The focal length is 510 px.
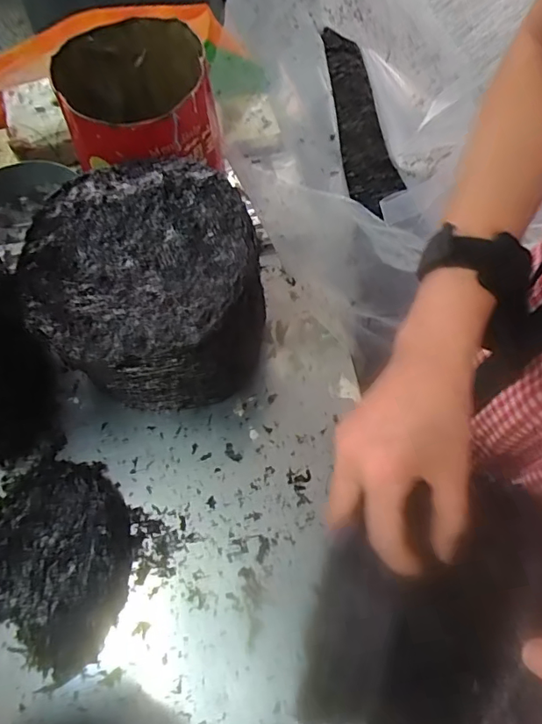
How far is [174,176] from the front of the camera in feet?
1.431

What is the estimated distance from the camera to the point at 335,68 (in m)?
0.861

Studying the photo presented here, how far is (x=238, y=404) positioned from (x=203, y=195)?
22.1 centimetres

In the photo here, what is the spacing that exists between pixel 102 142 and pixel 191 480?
0.336 m

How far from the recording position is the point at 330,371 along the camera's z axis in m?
0.571

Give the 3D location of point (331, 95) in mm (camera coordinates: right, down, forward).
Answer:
(95, -419, 802)

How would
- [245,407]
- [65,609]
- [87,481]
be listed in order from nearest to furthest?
[65,609]
[87,481]
[245,407]

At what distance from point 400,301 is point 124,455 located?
32.4 centimetres

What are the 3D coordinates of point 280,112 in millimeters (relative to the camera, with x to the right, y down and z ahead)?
(14, -367, 750)

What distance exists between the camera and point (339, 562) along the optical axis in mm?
284

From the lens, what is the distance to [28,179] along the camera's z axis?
65.3cm

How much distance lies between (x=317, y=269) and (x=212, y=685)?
1.281 ft

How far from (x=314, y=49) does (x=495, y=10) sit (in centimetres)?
165.8

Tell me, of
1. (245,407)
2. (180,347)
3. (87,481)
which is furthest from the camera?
(245,407)

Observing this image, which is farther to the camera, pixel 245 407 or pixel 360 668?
pixel 245 407

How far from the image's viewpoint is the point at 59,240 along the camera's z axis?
0.441 metres

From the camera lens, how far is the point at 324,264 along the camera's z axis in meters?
0.516

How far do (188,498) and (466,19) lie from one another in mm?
2211

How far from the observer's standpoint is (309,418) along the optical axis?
0.537 metres

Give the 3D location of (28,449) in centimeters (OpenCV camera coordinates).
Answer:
(-25.4, 9.2, 53.3)

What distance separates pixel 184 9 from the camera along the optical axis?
658 millimetres

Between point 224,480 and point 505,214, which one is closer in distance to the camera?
point 505,214

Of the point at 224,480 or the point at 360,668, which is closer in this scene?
the point at 360,668
